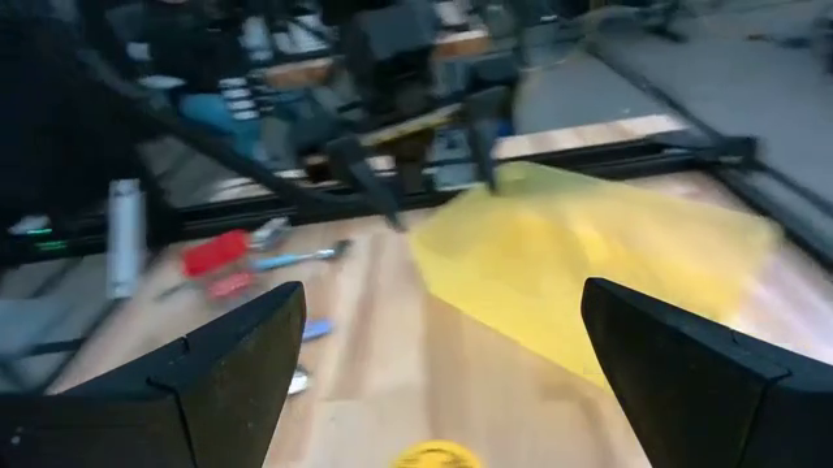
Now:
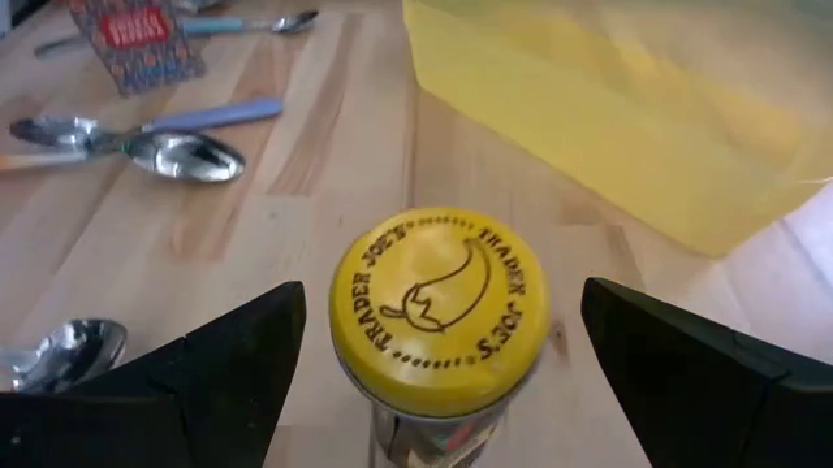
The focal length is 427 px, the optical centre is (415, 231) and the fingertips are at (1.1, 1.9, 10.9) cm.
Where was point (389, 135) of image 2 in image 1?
[411, 338]
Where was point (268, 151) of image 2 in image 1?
[325, 364]
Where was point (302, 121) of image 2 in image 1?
[347, 335]
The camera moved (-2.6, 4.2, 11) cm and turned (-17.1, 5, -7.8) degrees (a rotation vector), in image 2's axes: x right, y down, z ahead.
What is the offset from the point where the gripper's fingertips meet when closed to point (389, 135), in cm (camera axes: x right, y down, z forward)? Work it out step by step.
Same point in image 1: (411, 338)
Lens distortion: small
With the camera's turn undone = (411, 338) rotated by (17.1, -5, 7.8) degrees = (368, 205)
Parallax in y = 205 - 135 = 70 px
Pixels from centre = 205 - 231 = -26 px
Depth = (focal length * move down - pixels from centre * move ahead) / parallax = (427 * 4.2 - (-26) * 11) / 70 = (1793.4 - (-286)) / 70 = 2079.4 / 70 = 29.7 cm
Right of the camera = (x - centre x) * depth / focal length = (389 - 415) * 29.7 / 427 = -1.8 cm
Down from the camera = (y - centre y) * depth / focal length = (135 - 231) * 29.7 / 427 = -6.7 cm
Offset = (right, down, depth) - fingertips = (-1.8, -6.7, 29.7) - (1.1, 1.9, 10.9) = (-2.9, -8.6, 18.8) cm
If I closed now, would that point be between the fingertips? no
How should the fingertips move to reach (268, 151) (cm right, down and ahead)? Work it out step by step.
Same point in image 1: (325, 364)
Lens distortion: small
With the camera's turn undone = (325, 364) rotated by (17.1, -5, 7.8) degrees = (281, 219)
Parallax in y = 219 - 151 = 68 px
Pixels from centre = 219 - 231 = -12 px
Depth = (focal length * move down - pixels from centre * move ahead) / parallax = (427 * 4.2 - (-12) * 11) / 68 = (1793.4 - (-132)) / 68 = 1925.4 / 68 = 28.3 cm
Right of the camera = (x - centre x) * depth / focal length = (268 - 415) * 28.3 / 427 = -9.7 cm
Down from the camera = (y - centre y) * depth / focal length = (151 - 231) * 28.3 / 427 = -5.3 cm
Offset = (right, down, depth) - fingertips = (-9.7, -5.3, 28.3) - (1.1, 1.9, 10.9) = (-10.8, -7.2, 17.4) cm
If I closed now, would that point be between the fingertips? no
